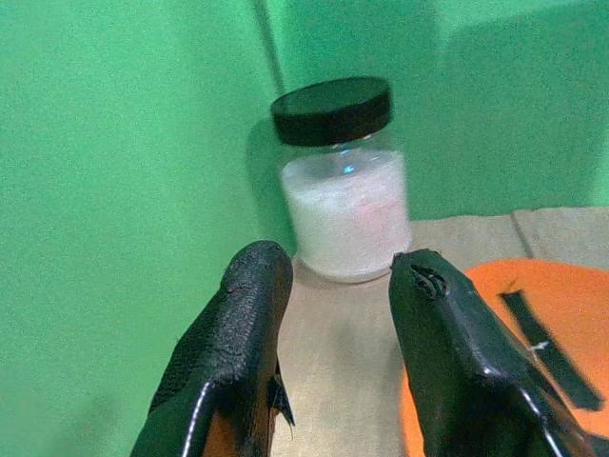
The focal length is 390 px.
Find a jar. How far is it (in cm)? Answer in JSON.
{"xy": [341, 164], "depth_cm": 31.0}
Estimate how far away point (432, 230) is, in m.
0.407
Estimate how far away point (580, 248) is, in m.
0.342
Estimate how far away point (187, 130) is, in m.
0.277
